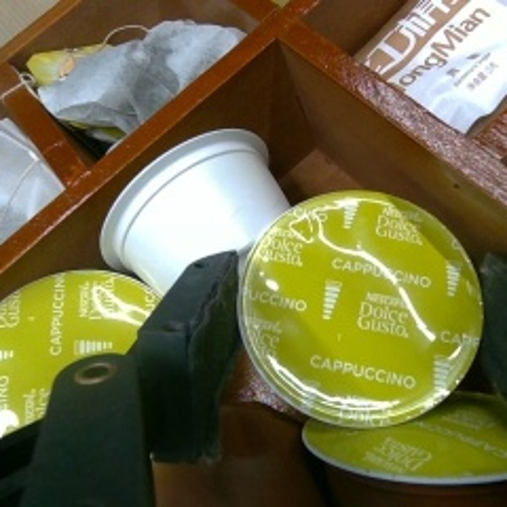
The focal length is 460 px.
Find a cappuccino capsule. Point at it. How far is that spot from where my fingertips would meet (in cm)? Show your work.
Where the fingertips would meet: pixel (354, 280), depth ≈ 11.2 cm
Cappuccino capsule: pixel (358, 307), depth ≈ 8.4 cm
Ahead = object depth - fingertip depth = 8.4 - 11.2 = -2.8 cm
Right of the fingertips ≈ -0.2 cm
Down from the fingertips ≈ 0.3 cm
Distance = sqrt(ahead^2 + right^2 + down^2) = sqrt((-2.8)^2 + (-0.2)^2 + 0.3^2) = 2.8 cm
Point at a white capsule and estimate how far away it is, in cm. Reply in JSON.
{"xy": [189, 208], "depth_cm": 10.8}
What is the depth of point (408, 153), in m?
0.102
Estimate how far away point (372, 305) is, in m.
0.084
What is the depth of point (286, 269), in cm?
8.7
